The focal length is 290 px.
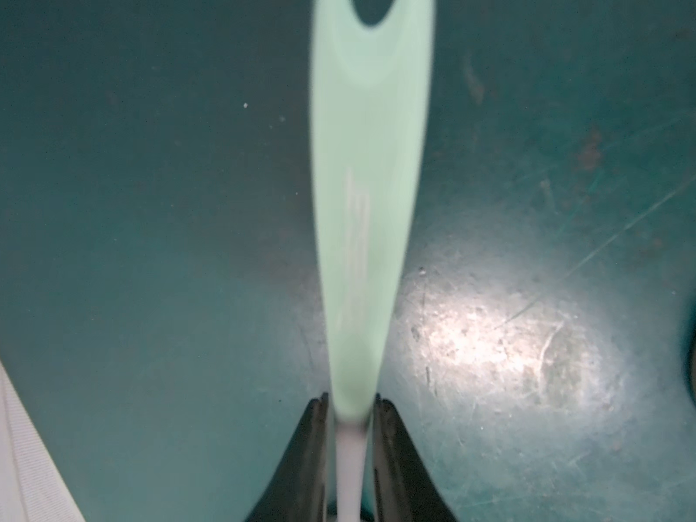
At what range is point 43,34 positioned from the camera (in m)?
0.092

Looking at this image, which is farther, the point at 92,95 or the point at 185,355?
the point at 185,355

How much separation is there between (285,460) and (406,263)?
0.066 metres

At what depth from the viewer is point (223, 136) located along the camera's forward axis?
9.7 cm

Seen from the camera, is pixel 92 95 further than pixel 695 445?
No

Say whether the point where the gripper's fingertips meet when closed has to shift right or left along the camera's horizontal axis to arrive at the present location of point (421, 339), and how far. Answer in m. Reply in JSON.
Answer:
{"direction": "right", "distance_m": 0.029}

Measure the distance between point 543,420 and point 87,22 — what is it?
0.213 metres

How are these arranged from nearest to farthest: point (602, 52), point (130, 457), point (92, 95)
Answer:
point (602, 52), point (92, 95), point (130, 457)

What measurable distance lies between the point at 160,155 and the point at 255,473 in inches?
6.36

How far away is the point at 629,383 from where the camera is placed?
0.366 feet

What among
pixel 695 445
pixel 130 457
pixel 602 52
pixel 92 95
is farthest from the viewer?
pixel 130 457

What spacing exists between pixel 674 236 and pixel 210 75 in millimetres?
151

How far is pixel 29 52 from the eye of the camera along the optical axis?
0.095 metres

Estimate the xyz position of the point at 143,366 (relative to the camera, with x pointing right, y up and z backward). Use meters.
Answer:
(-0.101, -0.049, -0.148)

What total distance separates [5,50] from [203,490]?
0.710 ft

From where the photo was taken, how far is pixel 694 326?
9.9 centimetres

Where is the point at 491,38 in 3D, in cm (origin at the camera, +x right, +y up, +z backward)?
(3.8, 5.6, -7.6)

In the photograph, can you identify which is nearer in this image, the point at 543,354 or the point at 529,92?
the point at 529,92

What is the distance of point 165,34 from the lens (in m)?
0.087

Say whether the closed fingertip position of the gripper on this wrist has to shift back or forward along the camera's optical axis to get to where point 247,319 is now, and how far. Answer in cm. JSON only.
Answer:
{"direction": "forward", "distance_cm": 3.0}

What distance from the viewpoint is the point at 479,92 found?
0.267 feet

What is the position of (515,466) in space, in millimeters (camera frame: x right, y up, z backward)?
(78, -90, -138)

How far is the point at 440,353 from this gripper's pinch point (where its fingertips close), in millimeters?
45

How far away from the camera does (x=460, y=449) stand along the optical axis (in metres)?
0.139

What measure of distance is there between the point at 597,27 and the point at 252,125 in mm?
98

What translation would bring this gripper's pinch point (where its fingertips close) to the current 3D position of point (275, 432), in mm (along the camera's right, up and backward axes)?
(-38, -34, -56)

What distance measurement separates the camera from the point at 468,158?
89 millimetres
